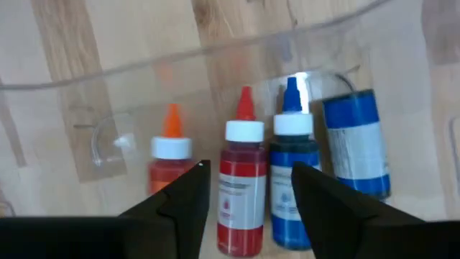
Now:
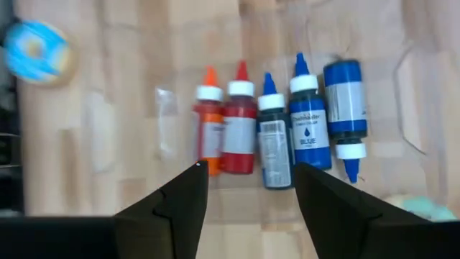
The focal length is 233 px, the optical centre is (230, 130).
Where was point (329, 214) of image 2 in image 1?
on the gripper
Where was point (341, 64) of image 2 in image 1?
[350, 98]
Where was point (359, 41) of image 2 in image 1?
[363, 53]
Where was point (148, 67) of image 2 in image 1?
[72, 109]
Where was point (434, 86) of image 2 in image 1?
[459, 108]
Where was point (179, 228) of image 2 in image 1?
on the gripper
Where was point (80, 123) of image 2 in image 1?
out of view
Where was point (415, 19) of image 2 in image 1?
[434, 19]
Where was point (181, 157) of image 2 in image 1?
hidden
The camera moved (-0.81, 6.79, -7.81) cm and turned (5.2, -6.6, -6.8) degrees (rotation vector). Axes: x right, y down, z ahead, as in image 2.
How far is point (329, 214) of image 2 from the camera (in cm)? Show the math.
Match in image 1: it moves with the camera, so can't triangulate
Estimated depth ≈ 7.5 cm
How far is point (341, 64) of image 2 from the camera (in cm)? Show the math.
Match in image 1: (350, 98)
Lens distortion: small
Corrected for the turn = (350, 98) rotated by (-5.2, 6.6, 6.8) degrees = (387, 135)
Shift in y = 135 − 64 = 71 px
Pixels from centre = 135 − 130 = 5 px
Depth = (focal length × move down − pixels from centre × move ahead) / shift = (233 × 6.79 − 5 × (-7.81)) / 71 = (1582.07 − (-39.05)) / 71 = 1621.12 / 71 = 22.8 cm
